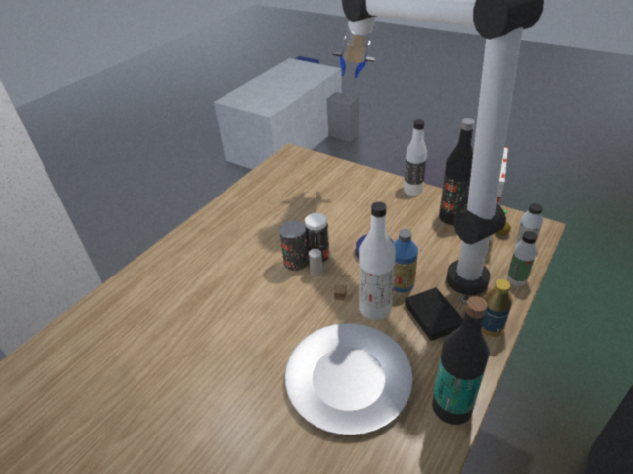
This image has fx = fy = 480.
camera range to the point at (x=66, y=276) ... 71.4 inches
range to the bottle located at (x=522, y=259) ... 43.8 inches
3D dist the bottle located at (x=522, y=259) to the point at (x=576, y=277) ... 62.4 inches
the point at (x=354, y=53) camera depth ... 47.4 inches
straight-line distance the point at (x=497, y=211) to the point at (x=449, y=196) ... 10.6 inches
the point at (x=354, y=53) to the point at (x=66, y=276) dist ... 53.1 inches
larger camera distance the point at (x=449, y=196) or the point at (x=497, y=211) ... the point at (x=449, y=196)
